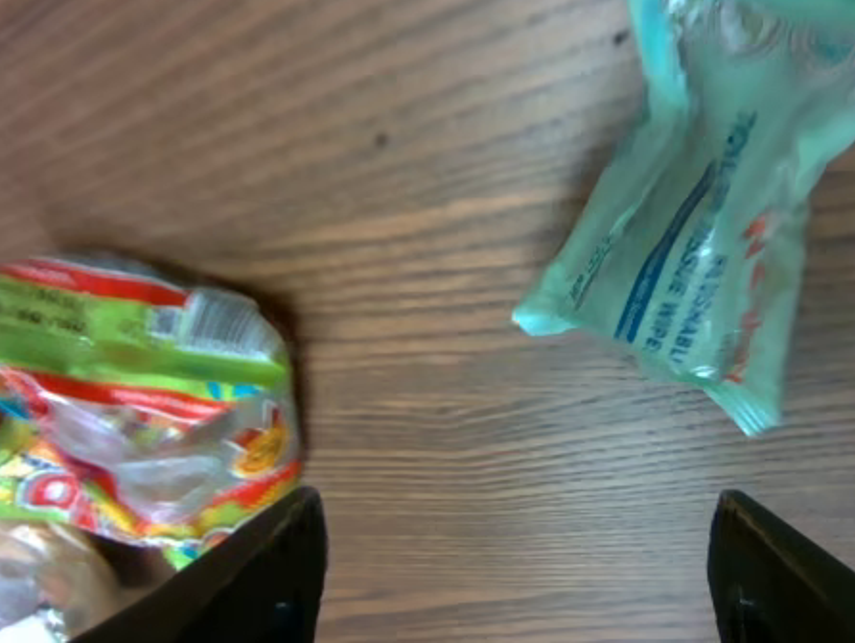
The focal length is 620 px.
Input: Right or left: which direction should I push the candy bag at (129, 363) to widen its gap from the photo's centre line?
Output: left
Input: If I push the candy bag at (129, 363) from its right side, will it move away from the centre or toward the centre of the photo?
Output: away from the centre
Input: Would a gripper entering from the right border of the photo reach the teal packet at (798, 47) sooner than one entering from the left border?
Output: yes
Input: A puck slides from the teal packet at (798, 47) horizontally toward the left border of the image. Will it go over the image's central vertical line?
Output: yes
